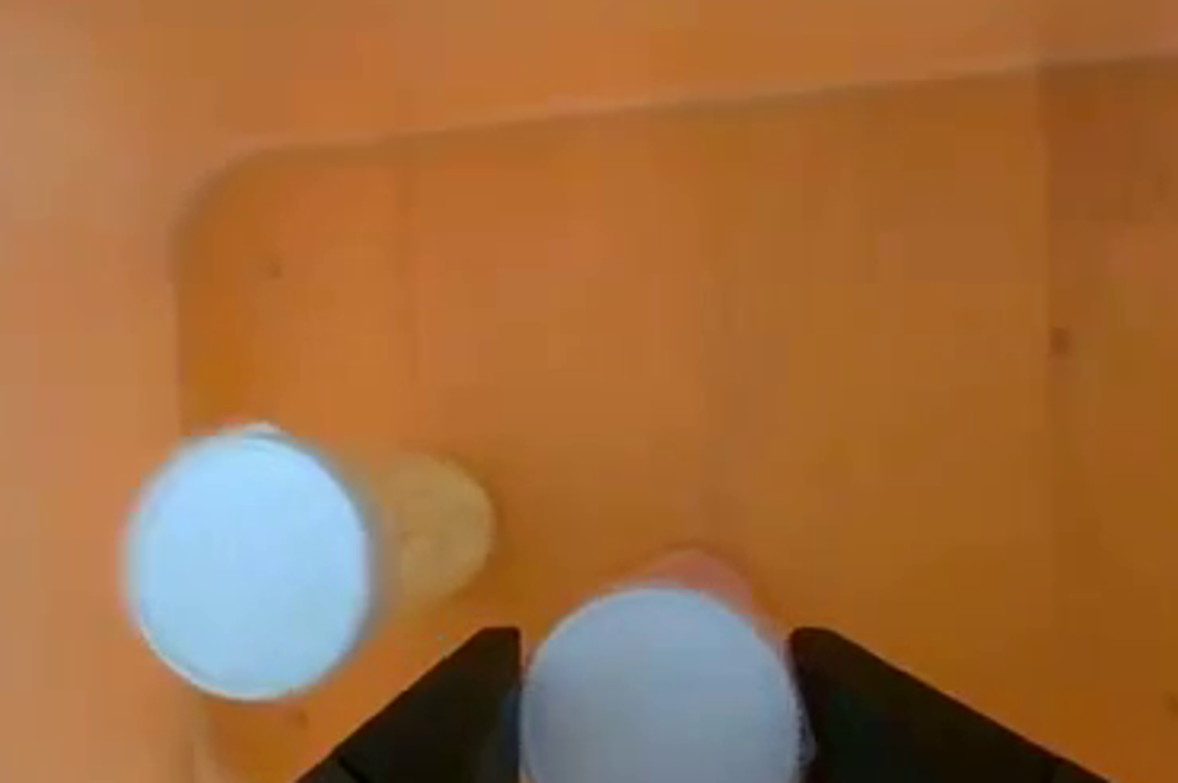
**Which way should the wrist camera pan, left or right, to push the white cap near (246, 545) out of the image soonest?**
right

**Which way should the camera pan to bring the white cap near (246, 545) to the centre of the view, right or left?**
left

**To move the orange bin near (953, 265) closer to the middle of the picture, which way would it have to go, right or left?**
left

